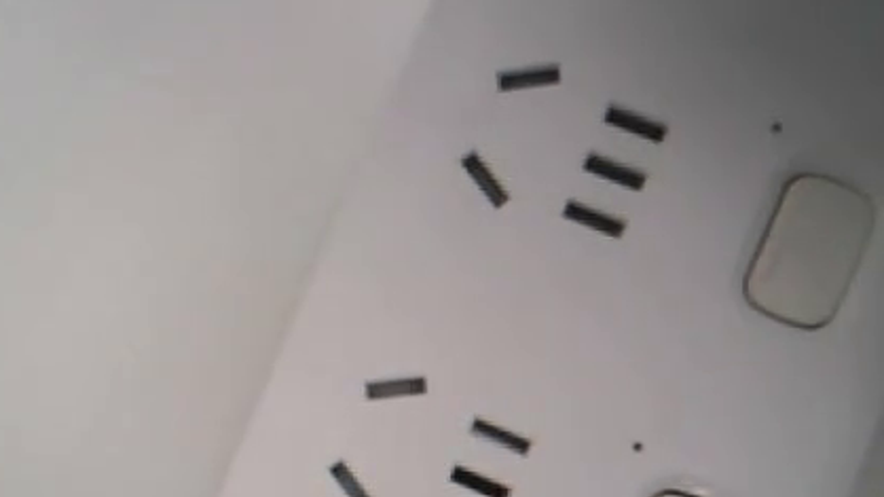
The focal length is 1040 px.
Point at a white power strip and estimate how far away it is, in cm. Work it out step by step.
Position in the image: (529, 354)
Edge pixels: (334, 222), (866, 446)
Apparent span = sqrt((866 - 334)**2 + (446 - 222)**2) = 577 px
True span ~ 6.7 cm
Distance = focal length * true span / apparent span = 1040 * 6.7 / 577 = 12.1 cm
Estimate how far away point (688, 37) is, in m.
0.12
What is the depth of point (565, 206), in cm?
12.3
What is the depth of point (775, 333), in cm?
12.1
